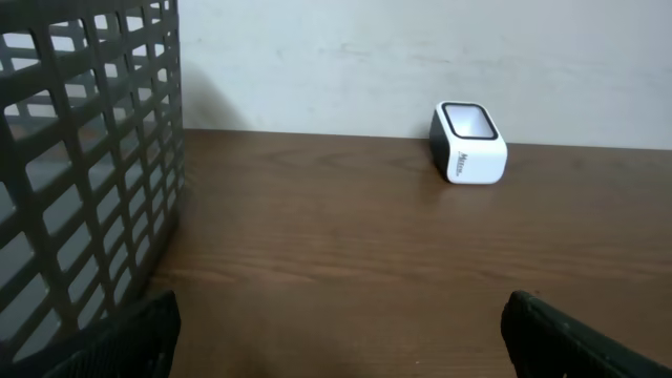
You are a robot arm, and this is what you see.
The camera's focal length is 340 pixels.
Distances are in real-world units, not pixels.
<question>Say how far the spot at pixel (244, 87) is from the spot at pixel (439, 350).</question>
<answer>about 0.490 metres</answer>
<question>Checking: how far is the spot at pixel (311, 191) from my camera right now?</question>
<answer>about 0.445 metres</answer>
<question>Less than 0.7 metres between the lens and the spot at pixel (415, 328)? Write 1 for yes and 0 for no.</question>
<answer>1</answer>
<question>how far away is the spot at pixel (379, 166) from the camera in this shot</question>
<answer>about 0.520 metres</answer>
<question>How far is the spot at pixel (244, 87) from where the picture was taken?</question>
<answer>about 0.574 metres</answer>
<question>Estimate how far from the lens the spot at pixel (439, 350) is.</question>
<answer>about 0.268 metres</answer>
